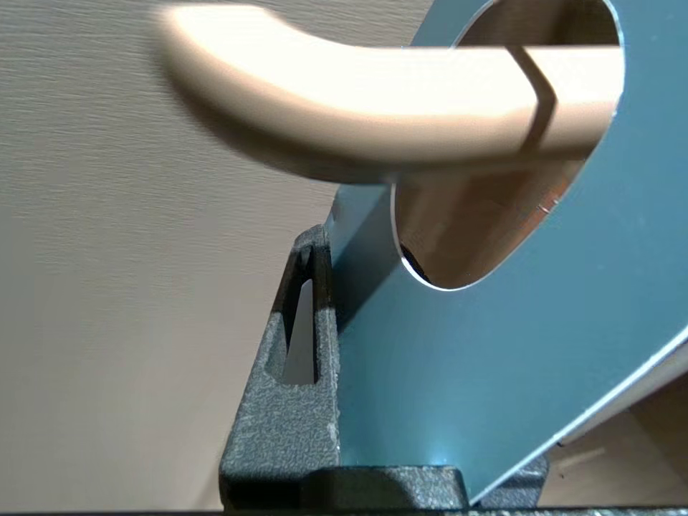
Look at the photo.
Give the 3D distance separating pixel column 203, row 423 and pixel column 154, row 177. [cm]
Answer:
The 3D distance between pixel column 203, row 423 and pixel column 154, row 177 comes to 20.9 centimetres.
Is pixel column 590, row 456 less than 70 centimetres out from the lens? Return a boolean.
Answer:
false
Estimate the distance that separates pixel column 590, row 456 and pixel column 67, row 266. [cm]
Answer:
In the real scene, pixel column 590, row 456 and pixel column 67, row 266 are separated by 132.8 centimetres, point to point.
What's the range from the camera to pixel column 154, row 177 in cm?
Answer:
By my estimate, pixel column 154, row 177 is 17.3 centimetres from the camera.
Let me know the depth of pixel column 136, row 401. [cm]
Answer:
Seen from the camera, pixel column 136, row 401 lies at a depth of 25.8 centimetres.
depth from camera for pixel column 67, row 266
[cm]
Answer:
The estimated depth of pixel column 67, row 266 from the camera is 17.0 centimetres.
